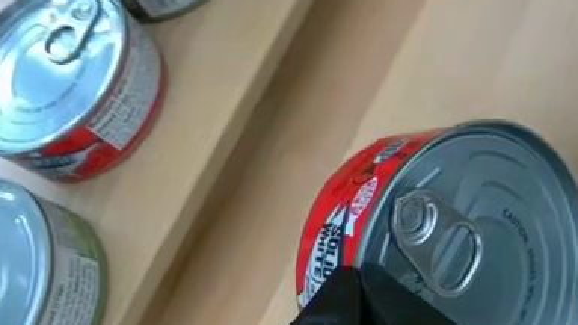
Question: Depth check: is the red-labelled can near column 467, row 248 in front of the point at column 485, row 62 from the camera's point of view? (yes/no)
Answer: yes

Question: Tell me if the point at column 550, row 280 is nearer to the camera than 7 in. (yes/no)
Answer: yes

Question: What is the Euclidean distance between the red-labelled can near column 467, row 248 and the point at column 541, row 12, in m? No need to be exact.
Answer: 0.17

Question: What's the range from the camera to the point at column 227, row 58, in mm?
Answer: 226

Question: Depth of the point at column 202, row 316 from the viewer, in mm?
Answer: 225

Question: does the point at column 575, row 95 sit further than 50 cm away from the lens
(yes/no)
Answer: no

